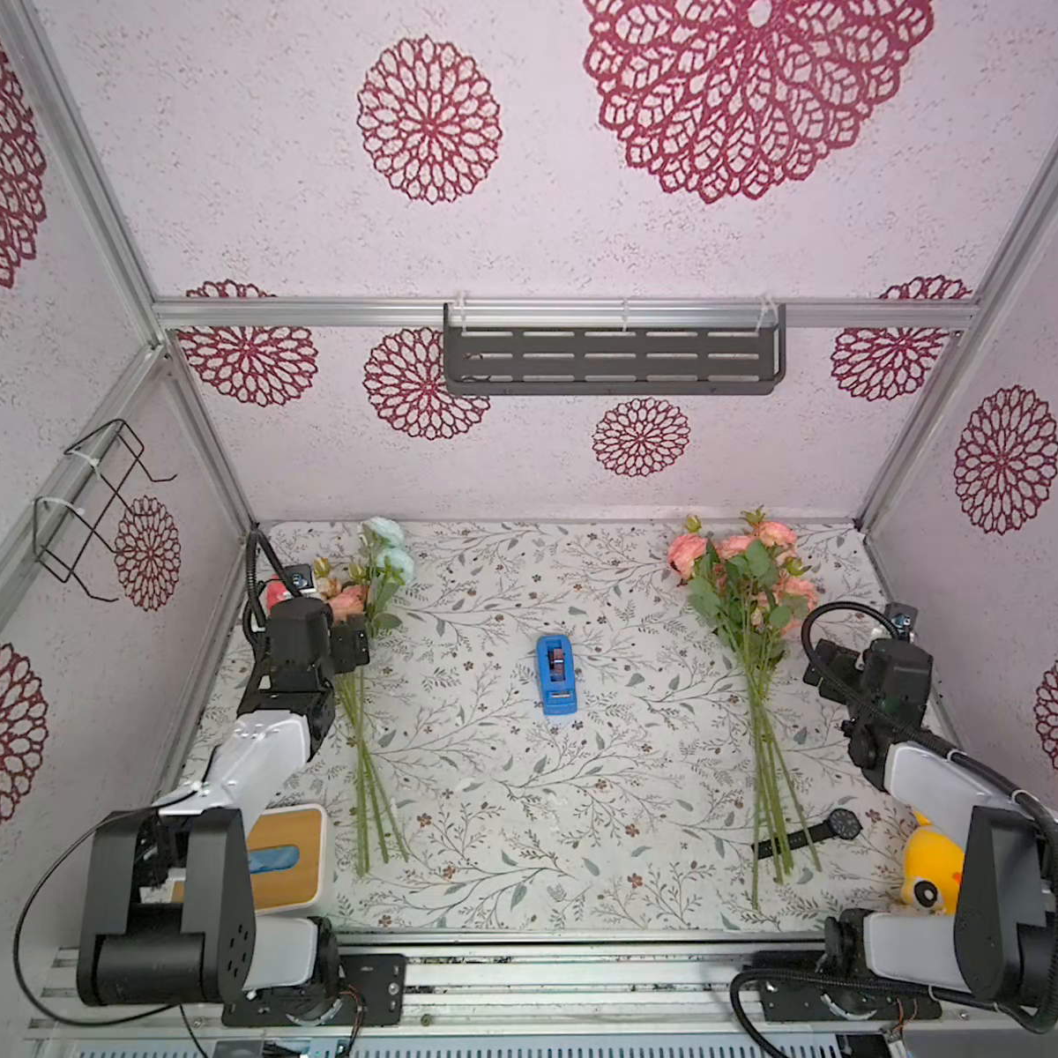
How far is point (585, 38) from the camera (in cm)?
72.2
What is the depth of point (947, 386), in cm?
102.6
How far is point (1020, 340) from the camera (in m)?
0.914
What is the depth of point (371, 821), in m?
0.880
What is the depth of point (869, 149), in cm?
80.5
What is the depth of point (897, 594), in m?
1.204
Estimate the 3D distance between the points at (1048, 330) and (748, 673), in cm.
59.9
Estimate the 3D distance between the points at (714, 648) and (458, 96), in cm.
82.7
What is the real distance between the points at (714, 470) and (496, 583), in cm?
44.9
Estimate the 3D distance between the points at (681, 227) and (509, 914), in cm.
91.5
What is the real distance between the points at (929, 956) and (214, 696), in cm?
94.7
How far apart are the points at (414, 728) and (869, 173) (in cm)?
95.7
